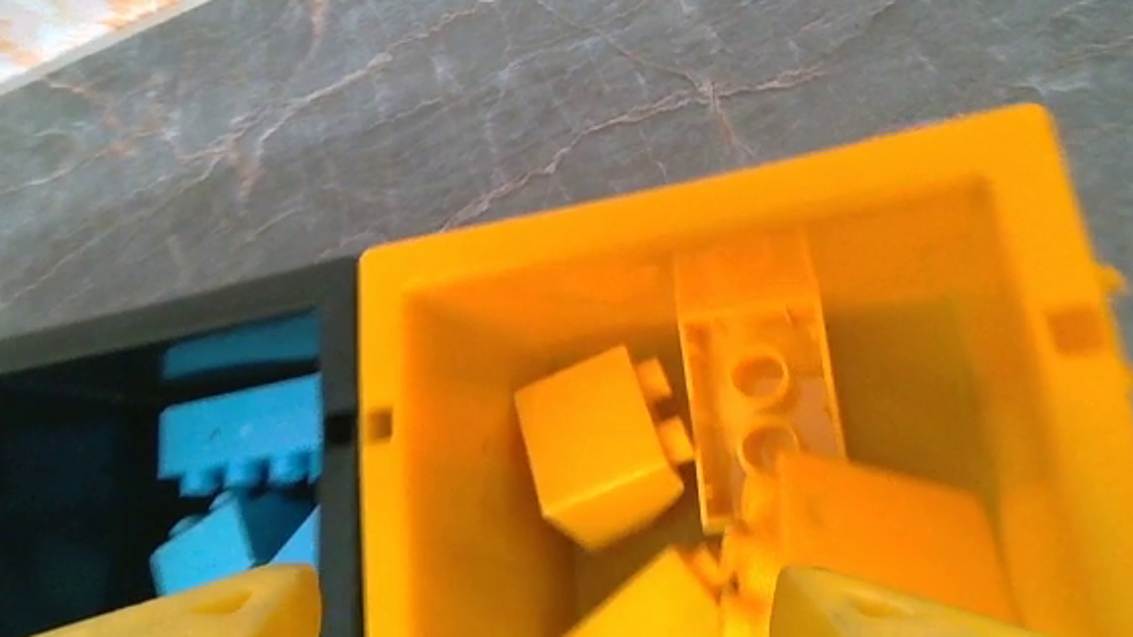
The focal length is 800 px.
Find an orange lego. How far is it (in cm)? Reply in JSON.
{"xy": [604, 461], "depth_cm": 17.4}
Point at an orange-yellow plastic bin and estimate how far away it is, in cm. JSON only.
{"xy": [914, 252], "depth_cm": 14.7}
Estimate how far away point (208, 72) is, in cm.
30.7
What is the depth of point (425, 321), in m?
0.154
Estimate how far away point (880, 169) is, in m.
0.123
